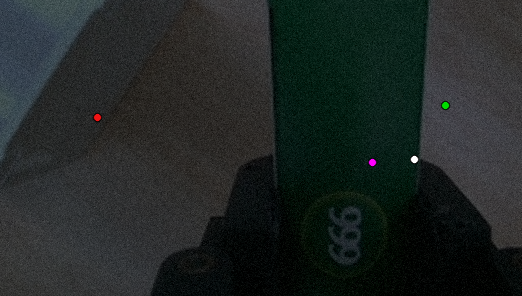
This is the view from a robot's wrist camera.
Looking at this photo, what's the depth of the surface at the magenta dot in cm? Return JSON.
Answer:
{"estimate_cm": 8.4}
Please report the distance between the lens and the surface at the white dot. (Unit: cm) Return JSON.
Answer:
{"estimate_cm": 8.4}
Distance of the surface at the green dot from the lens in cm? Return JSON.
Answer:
{"estimate_cm": 30.3}
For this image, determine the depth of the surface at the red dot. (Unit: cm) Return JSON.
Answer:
{"estimate_cm": 29.3}
